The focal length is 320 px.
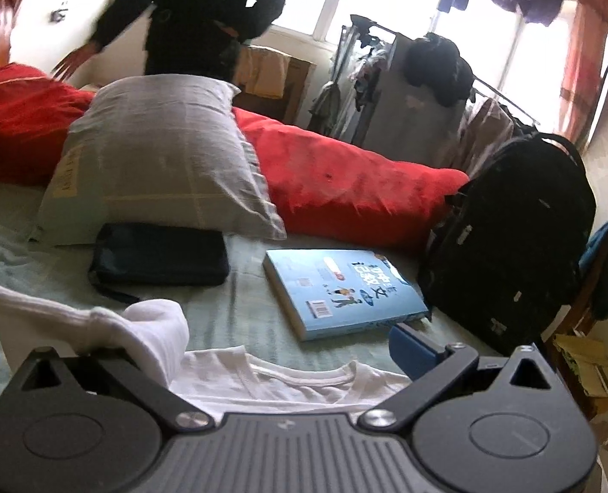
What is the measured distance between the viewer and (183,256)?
450mm

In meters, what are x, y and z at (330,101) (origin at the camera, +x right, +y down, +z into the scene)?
(0.162, -0.847, 1.736)

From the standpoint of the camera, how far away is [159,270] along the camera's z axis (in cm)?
41.9

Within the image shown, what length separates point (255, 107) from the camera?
1.538 meters

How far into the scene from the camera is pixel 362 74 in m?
1.422

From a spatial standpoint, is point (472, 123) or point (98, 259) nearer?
point (98, 259)

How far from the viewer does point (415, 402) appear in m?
0.068

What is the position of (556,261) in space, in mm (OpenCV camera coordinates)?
(508, 27, 492)

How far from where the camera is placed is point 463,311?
0.590 metres

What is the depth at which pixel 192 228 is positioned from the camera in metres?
0.487

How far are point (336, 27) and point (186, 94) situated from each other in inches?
72.12

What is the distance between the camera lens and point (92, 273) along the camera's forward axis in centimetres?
37.8

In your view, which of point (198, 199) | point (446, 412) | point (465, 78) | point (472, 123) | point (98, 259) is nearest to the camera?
point (446, 412)

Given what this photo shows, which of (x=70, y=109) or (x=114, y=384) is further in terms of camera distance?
(x=70, y=109)

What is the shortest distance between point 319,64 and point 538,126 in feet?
4.977

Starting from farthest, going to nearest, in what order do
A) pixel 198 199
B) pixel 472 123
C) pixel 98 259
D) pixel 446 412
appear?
pixel 472 123 > pixel 198 199 > pixel 98 259 > pixel 446 412

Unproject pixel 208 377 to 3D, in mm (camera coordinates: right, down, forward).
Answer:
(-107, 149, 329)

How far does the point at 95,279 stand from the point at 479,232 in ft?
2.208

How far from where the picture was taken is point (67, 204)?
1.339 feet

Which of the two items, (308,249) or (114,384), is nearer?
(114,384)

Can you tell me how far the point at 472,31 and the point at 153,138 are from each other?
2667 mm

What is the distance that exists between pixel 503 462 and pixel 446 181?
86.3 cm

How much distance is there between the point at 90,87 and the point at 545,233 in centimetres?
256.2
